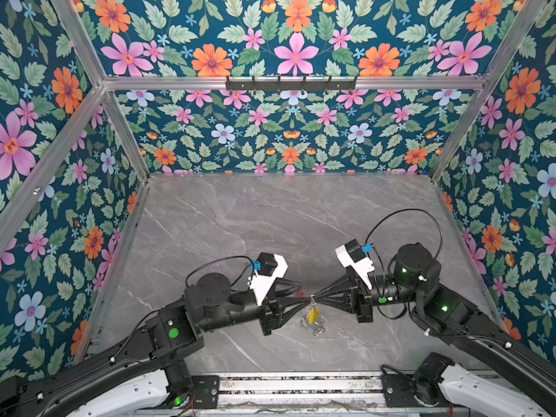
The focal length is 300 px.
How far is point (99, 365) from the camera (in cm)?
45.9
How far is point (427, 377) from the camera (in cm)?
65.2
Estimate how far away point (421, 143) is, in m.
1.160
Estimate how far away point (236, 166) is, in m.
1.233
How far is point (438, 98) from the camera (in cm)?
101.3
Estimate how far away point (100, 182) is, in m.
0.993
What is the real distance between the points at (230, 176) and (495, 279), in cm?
97.7
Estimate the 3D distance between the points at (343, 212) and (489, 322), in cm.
64.1
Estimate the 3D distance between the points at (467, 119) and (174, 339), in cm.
110.3
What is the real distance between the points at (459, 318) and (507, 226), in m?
0.557
